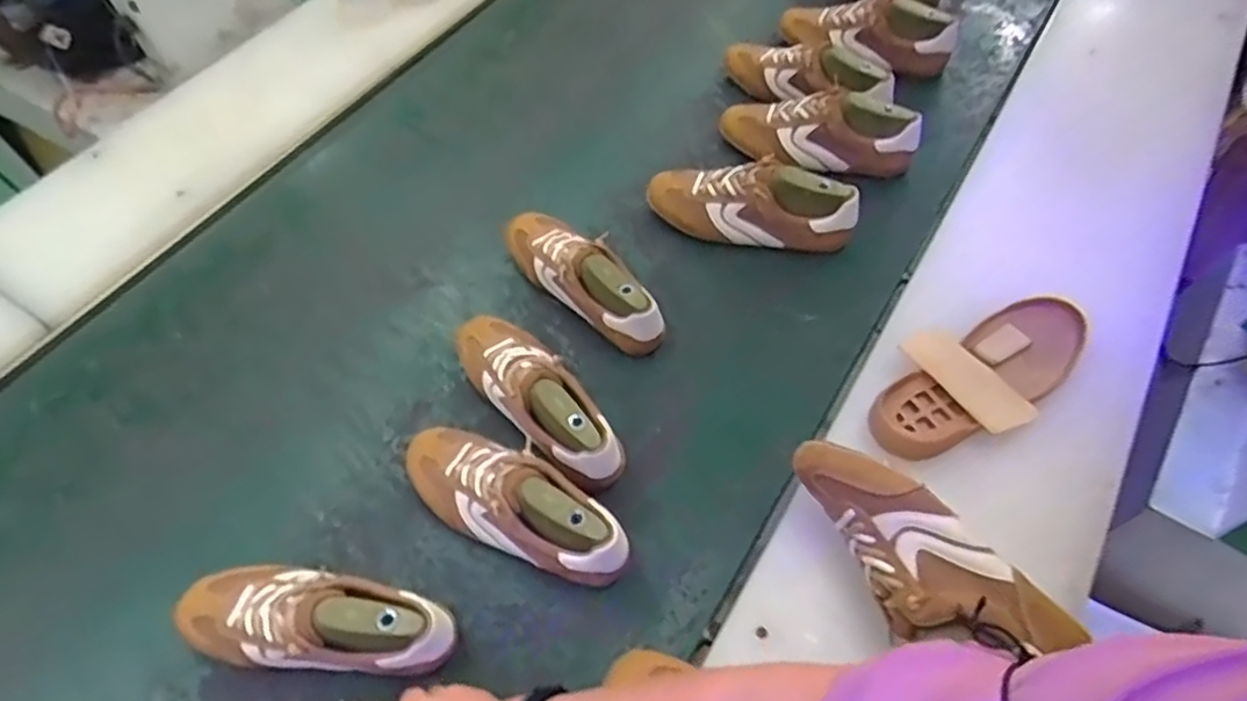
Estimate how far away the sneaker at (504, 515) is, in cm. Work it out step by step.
Edges: (405, 453), (630, 554)
Real size parallel to the image plane ≈ 24.3 cm
Size in the image = √((630 − 405)² + (554 − 453)²) = 247 px
Focal length ≈ 700 px
Distance from the camera = focal length × real size / size in the image = 700 × 24.3 / 247 = 68.9 cm
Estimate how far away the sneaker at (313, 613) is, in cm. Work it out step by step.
Edges: (172, 613), (457, 628)
Real size parallel to the image plane ≈ 25.8 cm
Size in the image = √((457 − 172)² + (628 − 613)²) = 285 px
Distance from the camera = focal length × real size / size in the image = 700 × 25.8 / 285 = 63.4 cm
